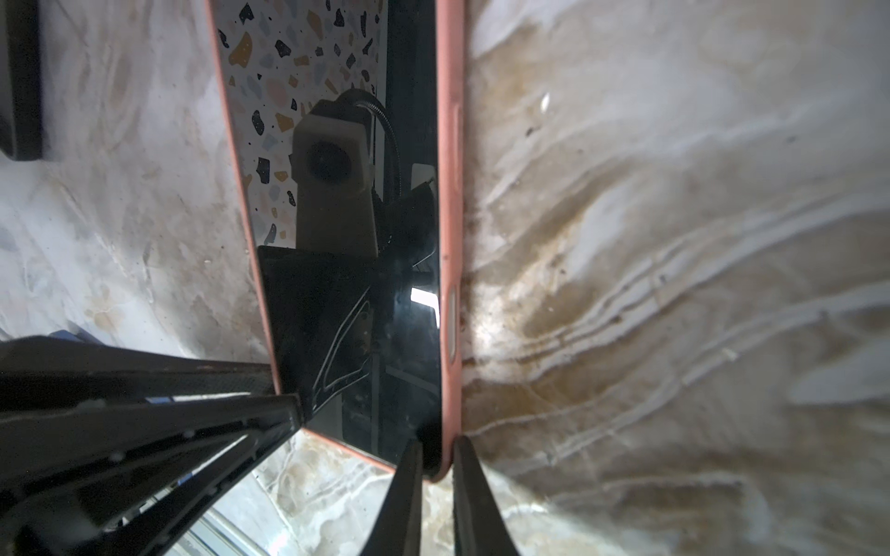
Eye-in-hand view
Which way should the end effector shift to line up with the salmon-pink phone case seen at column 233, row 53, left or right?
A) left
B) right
A
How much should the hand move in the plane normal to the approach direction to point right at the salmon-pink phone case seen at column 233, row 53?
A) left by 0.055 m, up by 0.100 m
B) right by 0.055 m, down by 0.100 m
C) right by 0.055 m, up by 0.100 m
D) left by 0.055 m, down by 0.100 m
A
